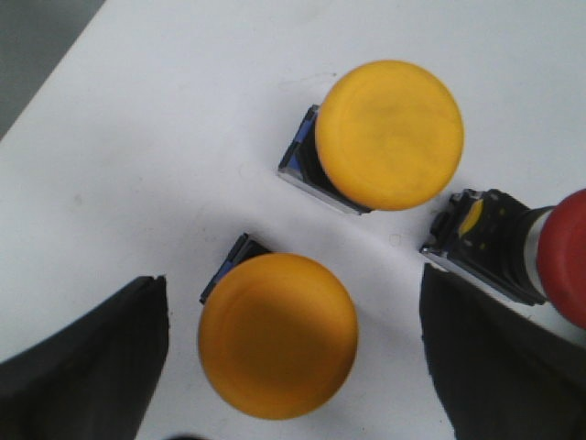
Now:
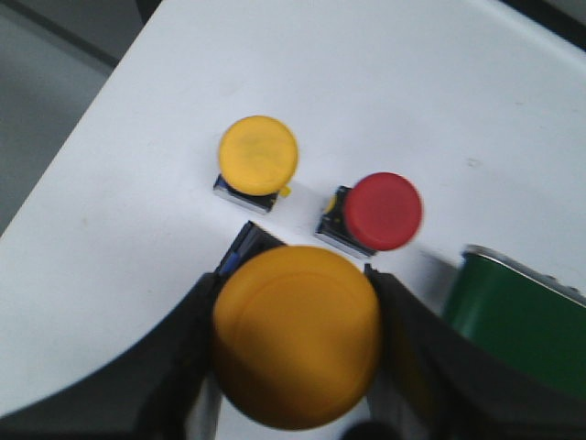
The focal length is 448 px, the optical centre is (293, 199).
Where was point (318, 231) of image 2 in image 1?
[433, 250]
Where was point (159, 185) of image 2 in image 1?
[195, 153]
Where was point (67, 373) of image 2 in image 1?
hidden
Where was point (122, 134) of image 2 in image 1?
[142, 67]
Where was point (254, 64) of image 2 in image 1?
out of view
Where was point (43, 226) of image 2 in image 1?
[15, 202]
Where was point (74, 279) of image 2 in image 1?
[59, 285]
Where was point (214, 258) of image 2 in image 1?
hidden
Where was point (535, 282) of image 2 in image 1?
out of view
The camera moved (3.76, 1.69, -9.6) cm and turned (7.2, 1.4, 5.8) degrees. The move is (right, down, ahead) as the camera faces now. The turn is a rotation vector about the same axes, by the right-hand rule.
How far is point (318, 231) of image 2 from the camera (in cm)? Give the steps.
Match in image 1: (433, 250)
Lens distortion: small
With the camera's turn undone = (433, 250) rotated by (-7.2, -1.4, -5.8) degrees = (431, 293)
Shift in x = 431 - 318 = 113 px
Pixels from centre = 431 - 293 = 138 px
Depth = (focal length · move right - pixels from centre · move ahead) / shift = (448 · 3.76 - 138 · (-9.6)) / 113 = (1684.48 - (-1324.8)) / 113 = 3009.28 / 113 = 26.6 cm
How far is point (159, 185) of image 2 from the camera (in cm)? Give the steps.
Match in image 1: (195, 153)
Lens distortion: small
With the camera's turn undone = (195, 153) rotated by (-7.2, -1.4, -5.8) degrees = (183, 220)
Shift in y = 220 - 185 = 35 px
Pixels from centre = 220 - 199 = 21 px
Depth = (focal length · move down - pixels from centre · move ahead) / shift = (448 · 1.69 - 21 · (-9.6)) / 35 = (757.12 - (-201.6)) / 35 = 958.72 / 35 = 27.4 cm
